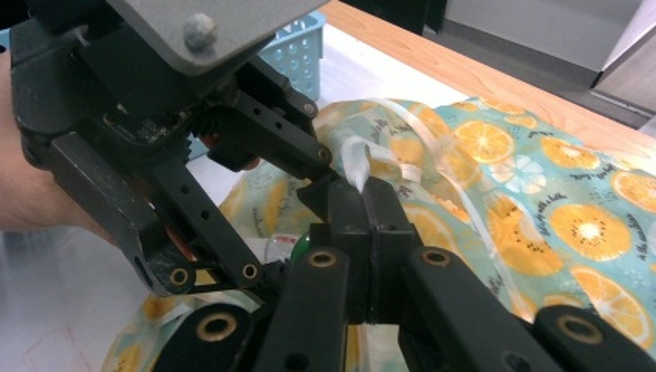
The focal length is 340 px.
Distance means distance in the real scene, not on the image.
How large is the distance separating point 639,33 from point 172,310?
1866 millimetres

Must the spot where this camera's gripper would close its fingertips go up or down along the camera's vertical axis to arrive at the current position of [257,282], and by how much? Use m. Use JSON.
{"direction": "down", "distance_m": 0.020}

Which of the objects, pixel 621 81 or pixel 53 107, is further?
pixel 621 81

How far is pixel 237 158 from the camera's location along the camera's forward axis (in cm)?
17.0

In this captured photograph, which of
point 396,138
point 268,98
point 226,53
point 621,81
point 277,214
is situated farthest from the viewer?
point 621,81

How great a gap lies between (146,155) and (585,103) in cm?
160.8

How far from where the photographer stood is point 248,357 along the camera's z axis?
0.07m

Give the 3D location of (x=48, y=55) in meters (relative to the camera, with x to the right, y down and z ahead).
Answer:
(-0.058, -0.027, 0.070)

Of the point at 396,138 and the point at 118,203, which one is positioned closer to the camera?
the point at 118,203

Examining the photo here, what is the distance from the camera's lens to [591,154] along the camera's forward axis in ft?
0.89

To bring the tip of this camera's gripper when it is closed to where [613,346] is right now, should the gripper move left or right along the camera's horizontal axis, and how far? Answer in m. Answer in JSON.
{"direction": "right", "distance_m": 0.045}

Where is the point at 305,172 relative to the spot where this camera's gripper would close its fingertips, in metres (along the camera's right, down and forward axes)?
(-0.018, -0.012, 0.034)

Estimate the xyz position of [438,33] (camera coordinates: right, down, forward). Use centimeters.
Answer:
(57.0, -78.0, 171.6)

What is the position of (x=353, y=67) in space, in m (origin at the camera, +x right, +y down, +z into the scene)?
(0.031, -0.142, 0.403)

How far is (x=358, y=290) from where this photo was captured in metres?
0.10

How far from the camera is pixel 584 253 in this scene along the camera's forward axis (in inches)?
8.64

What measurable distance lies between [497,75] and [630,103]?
1.27 metres

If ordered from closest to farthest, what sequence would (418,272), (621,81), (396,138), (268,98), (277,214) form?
(418,272) → (268,98) → (396,138) → (277,214) → (621,81)

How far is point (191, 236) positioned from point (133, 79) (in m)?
0.04

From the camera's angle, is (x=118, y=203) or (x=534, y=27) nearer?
(x=118, y=203)

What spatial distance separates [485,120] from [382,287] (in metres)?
0.26

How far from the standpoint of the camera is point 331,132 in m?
0.16

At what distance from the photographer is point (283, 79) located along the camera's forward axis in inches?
5.42

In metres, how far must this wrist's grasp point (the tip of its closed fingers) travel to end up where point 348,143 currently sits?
0.04

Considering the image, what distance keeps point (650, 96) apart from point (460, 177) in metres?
1.62

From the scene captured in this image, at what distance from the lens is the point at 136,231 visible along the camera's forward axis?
0.244 feet

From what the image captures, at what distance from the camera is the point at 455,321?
6.7 centimetres
